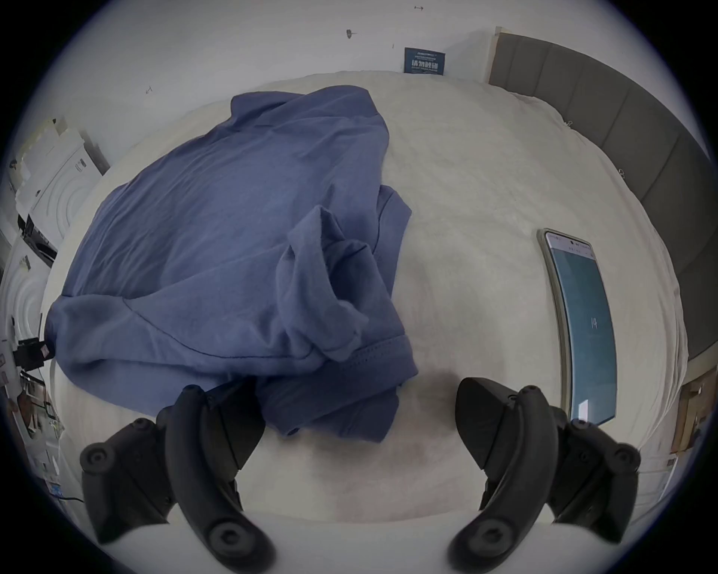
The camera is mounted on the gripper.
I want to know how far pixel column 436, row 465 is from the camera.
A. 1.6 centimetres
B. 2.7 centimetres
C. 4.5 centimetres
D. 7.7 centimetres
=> D
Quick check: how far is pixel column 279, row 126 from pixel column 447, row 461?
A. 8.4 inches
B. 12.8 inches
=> B
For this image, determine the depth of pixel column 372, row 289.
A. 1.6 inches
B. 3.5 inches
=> B
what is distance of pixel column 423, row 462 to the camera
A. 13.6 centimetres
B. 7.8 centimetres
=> B
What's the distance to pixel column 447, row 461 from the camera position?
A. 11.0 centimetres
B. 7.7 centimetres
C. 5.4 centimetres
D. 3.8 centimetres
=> B
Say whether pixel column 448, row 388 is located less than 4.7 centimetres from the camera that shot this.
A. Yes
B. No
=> B
